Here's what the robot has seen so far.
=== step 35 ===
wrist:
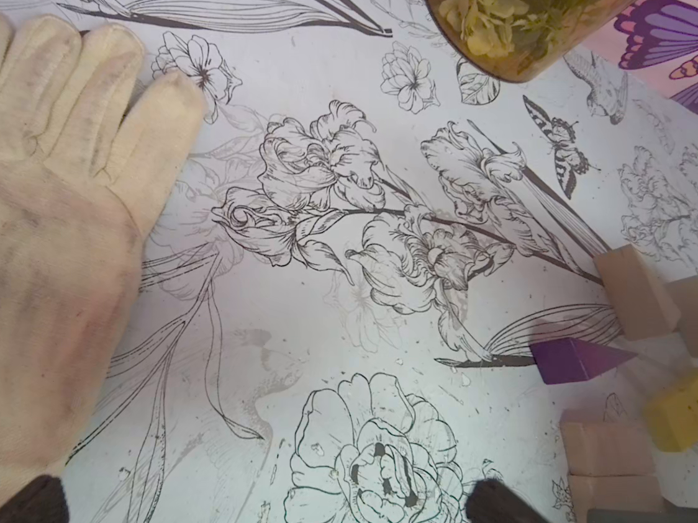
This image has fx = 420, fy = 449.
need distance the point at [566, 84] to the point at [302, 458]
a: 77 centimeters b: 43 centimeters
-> b
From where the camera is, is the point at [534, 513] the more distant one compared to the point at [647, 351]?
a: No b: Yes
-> a
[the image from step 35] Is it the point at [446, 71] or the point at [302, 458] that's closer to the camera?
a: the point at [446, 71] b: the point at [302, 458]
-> b
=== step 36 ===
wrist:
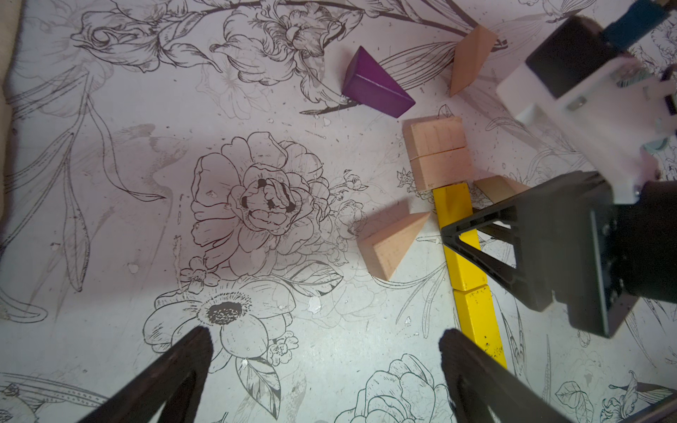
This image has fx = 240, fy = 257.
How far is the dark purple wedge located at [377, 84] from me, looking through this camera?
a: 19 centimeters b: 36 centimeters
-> a
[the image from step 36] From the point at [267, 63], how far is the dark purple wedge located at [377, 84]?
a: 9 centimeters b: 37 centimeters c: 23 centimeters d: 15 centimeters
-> a
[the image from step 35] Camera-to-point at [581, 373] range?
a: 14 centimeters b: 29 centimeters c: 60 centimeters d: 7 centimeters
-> b
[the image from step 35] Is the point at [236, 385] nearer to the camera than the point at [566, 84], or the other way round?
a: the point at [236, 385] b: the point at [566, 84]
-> a
